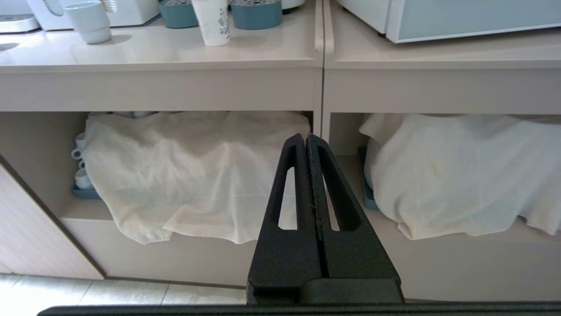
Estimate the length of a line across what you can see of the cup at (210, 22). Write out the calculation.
Physical span ≈ 5.7 cm
Endpoints: (198, 23), (228, 21)
Span in pixels = √((228 − 198)² + (23 − 21)²) = 30 px
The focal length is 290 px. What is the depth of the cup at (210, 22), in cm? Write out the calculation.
Depth = focal length × physical span / span in pixels = 290 × 5.7 / 30 = 55.1 cm
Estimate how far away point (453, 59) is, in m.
0.463
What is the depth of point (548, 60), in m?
0.447
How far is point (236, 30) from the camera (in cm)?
66.1
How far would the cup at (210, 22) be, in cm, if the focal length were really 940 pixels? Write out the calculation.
Depth = focal length × physical span / span in pixels = 940 × 5.7 / 30 = 178.6 cm
